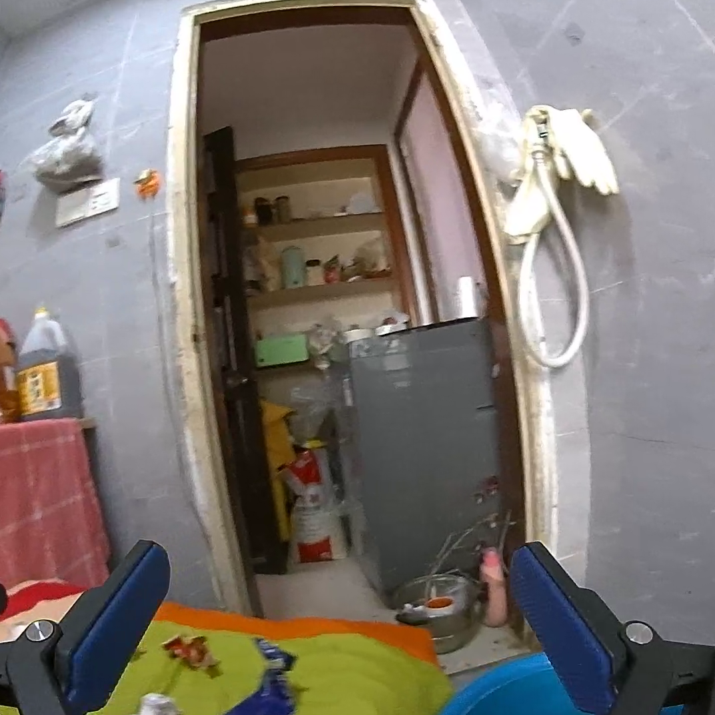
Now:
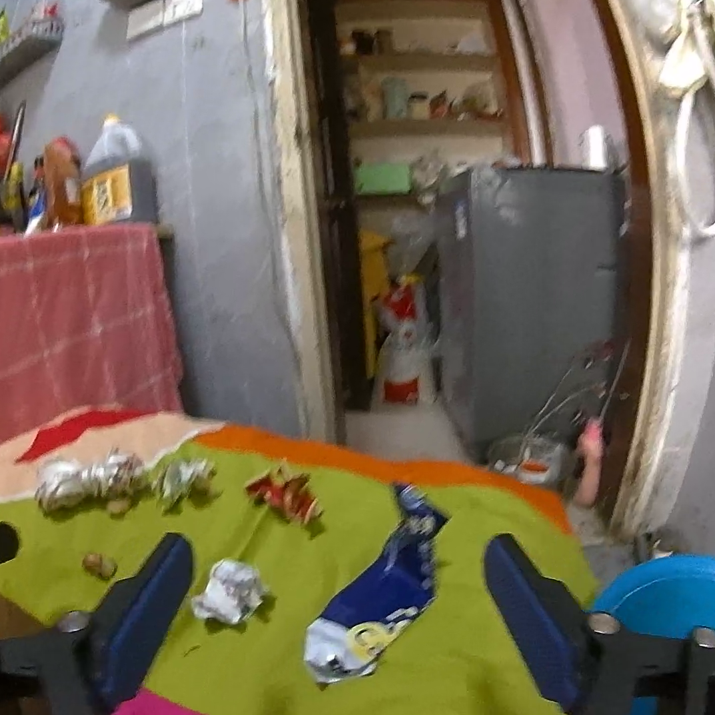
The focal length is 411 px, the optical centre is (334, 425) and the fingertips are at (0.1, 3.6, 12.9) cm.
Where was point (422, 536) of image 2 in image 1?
[276, 671]
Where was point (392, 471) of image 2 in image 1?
[275, 628]
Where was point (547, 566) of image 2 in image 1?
[388, 685]
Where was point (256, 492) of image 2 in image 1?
[170, 649]
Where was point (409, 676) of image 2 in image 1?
out of view
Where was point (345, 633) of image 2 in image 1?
out of view
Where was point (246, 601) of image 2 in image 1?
out of view
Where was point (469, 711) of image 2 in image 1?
out of view
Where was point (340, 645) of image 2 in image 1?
out of view
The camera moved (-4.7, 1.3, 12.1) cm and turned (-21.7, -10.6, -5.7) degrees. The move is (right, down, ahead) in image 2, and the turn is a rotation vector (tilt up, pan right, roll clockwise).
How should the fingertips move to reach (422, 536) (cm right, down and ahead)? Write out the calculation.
Same point in image 1: (276, 671)
Lens distortion: too large to triangulate
Depth ≈ 21.1 cm
Right of the camera ≈ 4.7 cm
Down from the camera ≈ 6.0 cm
From the fingertips = (right, down, depth) - fingertips = (4.7, 6.0, 21.1) - (0.1, 3.6, 12.9) = (4.6, 2.4, 8.2) cm
Is that point where the fingertips would close? no
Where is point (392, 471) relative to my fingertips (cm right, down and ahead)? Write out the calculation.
Same point in image 1: (275, 628)
Lens distortion: too large to triangulate
Depth ≈ 33.9 cm
Right of the camera ≈ 4.9 cm
Down from the camera ≈ 3.9 cm
From the fingertips = (right, down, depth) - fingertips = (4.9, 3.9, 33.9) - (0.1, 3.6, 12.9) = (4.8, 0.3, 21.0) cm
Is that point where the fingertips would close? no
